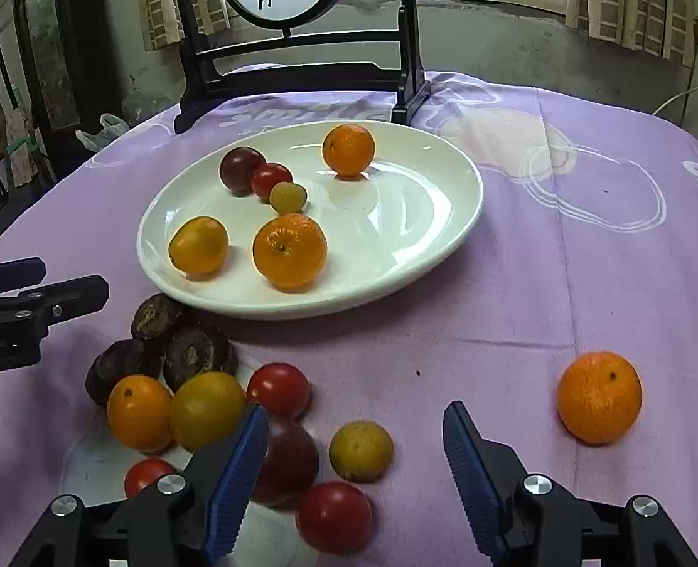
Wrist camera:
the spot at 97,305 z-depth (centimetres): 17
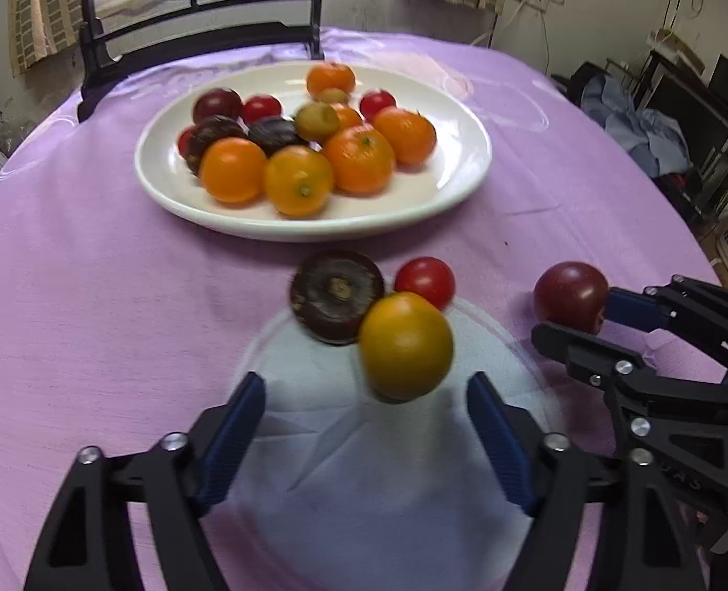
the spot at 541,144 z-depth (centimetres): 28
